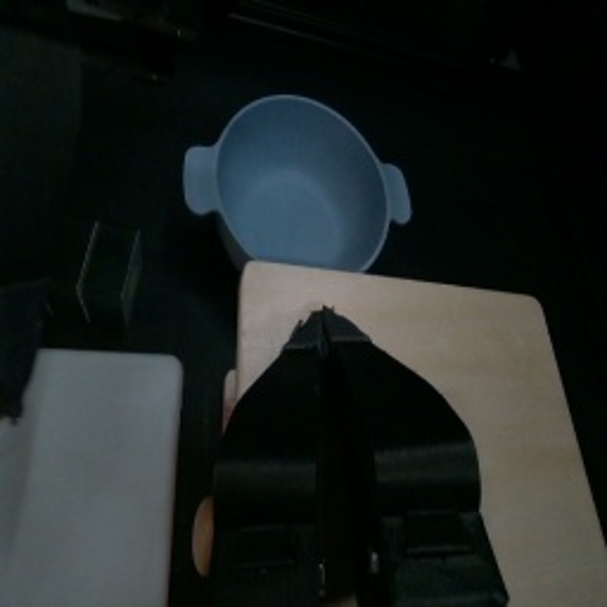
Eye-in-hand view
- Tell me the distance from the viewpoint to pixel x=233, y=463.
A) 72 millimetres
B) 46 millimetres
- A
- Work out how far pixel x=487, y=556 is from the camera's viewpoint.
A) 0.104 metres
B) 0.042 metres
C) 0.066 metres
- C
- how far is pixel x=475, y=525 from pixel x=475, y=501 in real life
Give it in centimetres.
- 0.3 centimetres
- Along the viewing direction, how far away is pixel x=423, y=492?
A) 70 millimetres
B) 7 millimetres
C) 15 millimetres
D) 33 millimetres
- A
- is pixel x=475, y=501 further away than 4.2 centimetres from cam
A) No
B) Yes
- B
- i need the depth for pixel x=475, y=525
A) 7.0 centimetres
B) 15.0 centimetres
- A
